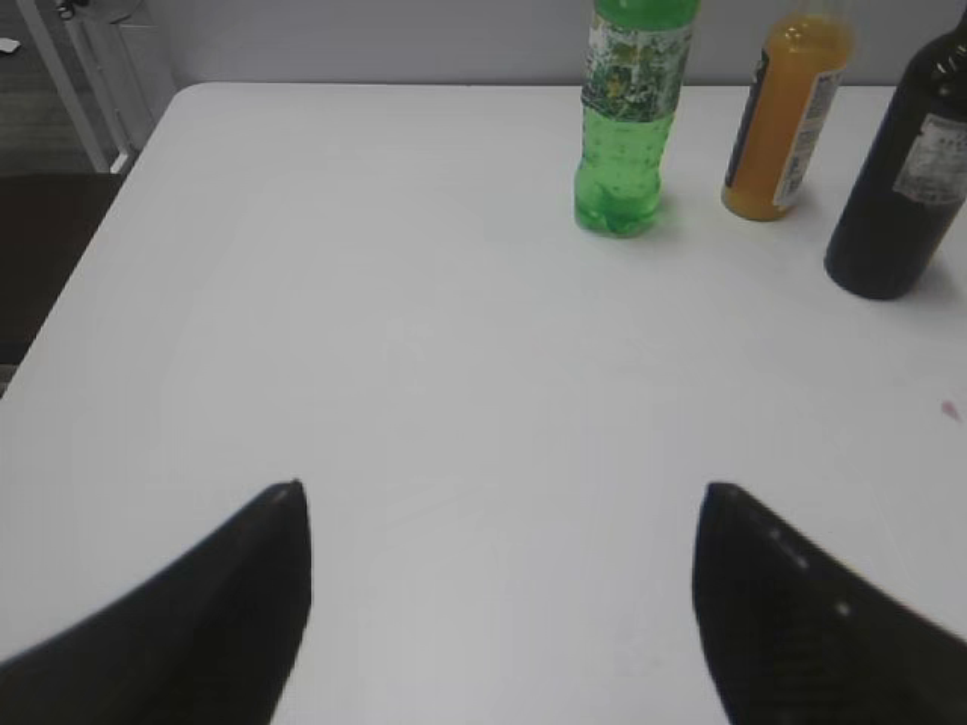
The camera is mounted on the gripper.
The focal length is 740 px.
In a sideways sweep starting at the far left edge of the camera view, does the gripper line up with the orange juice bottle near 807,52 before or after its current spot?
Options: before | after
after
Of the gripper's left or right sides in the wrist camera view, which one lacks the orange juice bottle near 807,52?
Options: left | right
left
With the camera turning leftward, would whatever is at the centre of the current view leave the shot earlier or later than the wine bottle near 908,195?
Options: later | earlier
later
